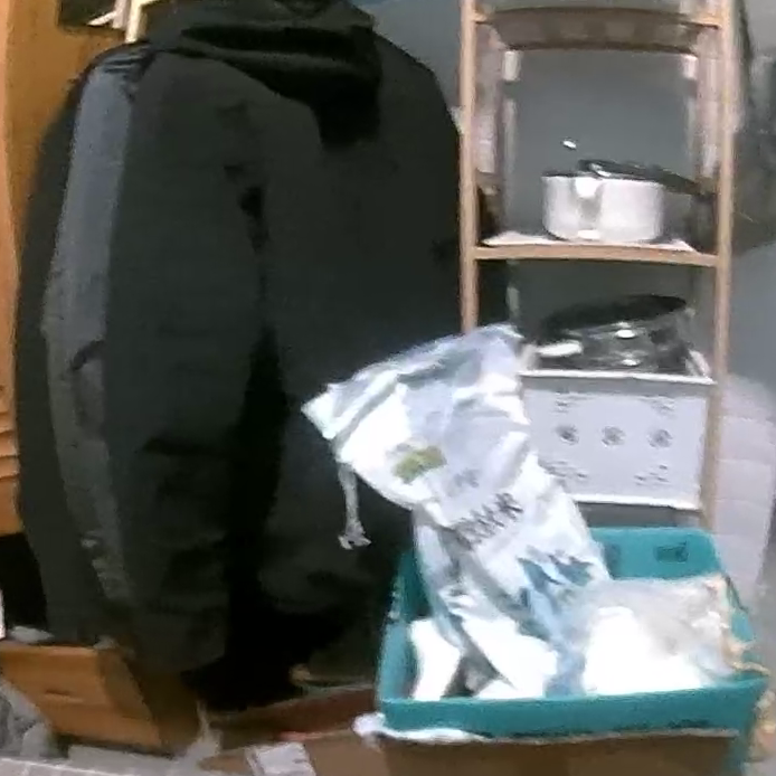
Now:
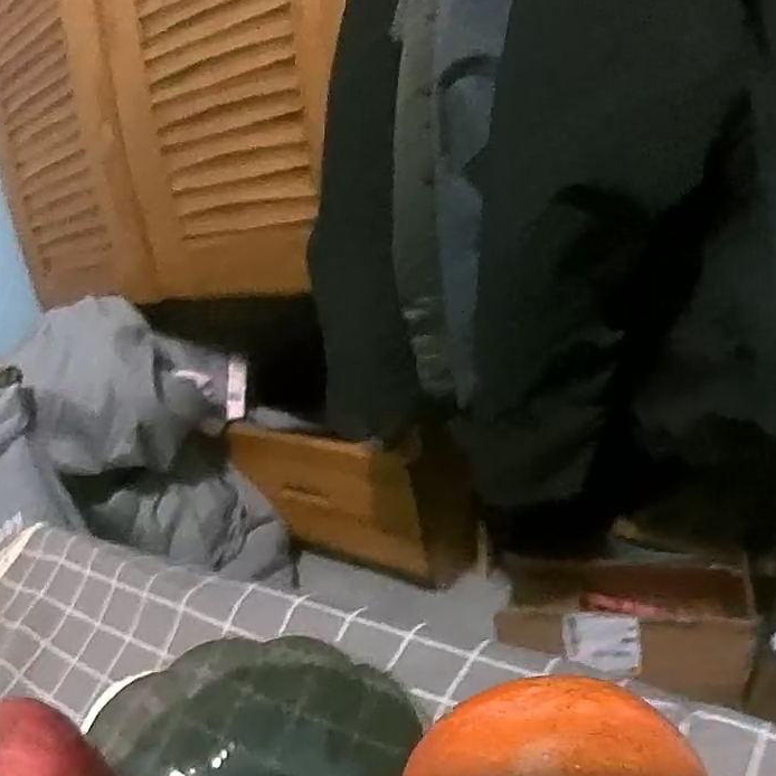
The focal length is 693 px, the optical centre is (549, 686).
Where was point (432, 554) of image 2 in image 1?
[165, 728]
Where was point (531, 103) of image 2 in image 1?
[124, 379]
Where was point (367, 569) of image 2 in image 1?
[117, 749]
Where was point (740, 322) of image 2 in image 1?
[307, 497]
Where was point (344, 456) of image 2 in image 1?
[80, 658]
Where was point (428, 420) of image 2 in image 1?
[123, 622]
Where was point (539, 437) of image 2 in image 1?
[179, 620]
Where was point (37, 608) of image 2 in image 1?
out of view
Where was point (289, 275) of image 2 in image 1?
[11, 519]
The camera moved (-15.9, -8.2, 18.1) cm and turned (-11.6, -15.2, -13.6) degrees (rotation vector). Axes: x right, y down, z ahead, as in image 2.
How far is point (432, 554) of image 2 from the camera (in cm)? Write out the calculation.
Same point in image 1: (165, 728)
Lens distortion: too large to triangulate
Depth by eye ≈ 87.8 cm
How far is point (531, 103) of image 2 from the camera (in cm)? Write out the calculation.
Same point in image 1: (124, 379)
Lens distortion: too large to triangulate
Depth by eye ≈ 33.0 cm
